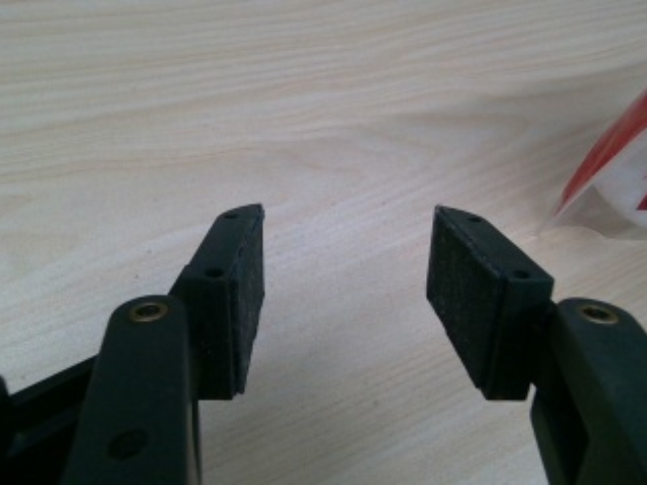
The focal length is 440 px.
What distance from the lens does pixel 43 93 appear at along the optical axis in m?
0.16

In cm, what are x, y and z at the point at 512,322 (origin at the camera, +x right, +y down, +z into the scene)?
(3.4, 1.4, 7.9)

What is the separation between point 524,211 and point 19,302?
0.581 feet

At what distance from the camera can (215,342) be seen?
0.261ft

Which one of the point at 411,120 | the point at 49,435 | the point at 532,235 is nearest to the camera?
the point at 49,435

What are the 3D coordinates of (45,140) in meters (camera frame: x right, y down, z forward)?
(-0.098, -0.036, 0.152)

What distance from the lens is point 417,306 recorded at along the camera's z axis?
144mm

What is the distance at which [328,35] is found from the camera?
0.21m

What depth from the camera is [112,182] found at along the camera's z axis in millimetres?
148

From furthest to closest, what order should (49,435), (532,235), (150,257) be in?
1. (532,235)
2. (150,257)
3. (49,435)

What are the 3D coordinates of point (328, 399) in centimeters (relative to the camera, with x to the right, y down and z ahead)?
(0.1, 4.4, 12.4)

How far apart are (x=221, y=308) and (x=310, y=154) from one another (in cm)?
10.4

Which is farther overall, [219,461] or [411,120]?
[411,120]

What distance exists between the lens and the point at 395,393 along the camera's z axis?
0.13 metres

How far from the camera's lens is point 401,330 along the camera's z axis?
0.456 feet

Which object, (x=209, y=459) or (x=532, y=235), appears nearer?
(x=209, y=459)

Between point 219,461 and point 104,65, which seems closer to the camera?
point 219,461

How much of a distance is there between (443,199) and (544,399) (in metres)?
0.11

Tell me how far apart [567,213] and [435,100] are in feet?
0.25

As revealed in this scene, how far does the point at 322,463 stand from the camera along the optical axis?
115 mm

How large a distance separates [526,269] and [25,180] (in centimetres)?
15.2

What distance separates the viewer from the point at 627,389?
0.06 m

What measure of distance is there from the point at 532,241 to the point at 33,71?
20.4cm
